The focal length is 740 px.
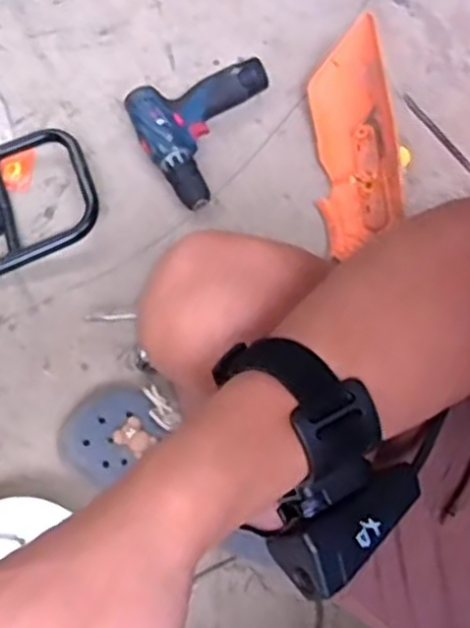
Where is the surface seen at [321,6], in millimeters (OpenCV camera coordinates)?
(120, -440, 1047)

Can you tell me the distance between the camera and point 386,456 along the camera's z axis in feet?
1.143

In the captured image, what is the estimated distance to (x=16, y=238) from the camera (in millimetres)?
878

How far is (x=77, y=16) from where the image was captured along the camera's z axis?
3.377 feet

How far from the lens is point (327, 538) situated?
12.44 inches

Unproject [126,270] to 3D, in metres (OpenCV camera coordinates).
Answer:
(-0.131, -0.053, 0.871)

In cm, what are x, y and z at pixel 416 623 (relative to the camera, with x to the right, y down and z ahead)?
(9.9, 17.2, 43.6)

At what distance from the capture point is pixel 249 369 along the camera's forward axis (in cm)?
30.9

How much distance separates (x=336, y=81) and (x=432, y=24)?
7.76 inches

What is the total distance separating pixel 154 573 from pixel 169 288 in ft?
0.543

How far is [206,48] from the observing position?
101.0cm

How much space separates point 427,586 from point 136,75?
77.4cm

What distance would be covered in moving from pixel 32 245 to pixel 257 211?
279 millimetres

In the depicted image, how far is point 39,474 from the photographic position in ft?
2.545

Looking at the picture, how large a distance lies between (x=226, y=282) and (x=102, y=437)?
41.5cm

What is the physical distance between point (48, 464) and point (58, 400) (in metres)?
0.070

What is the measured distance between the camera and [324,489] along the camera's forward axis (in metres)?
0.321

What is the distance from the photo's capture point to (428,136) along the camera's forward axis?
971 mm
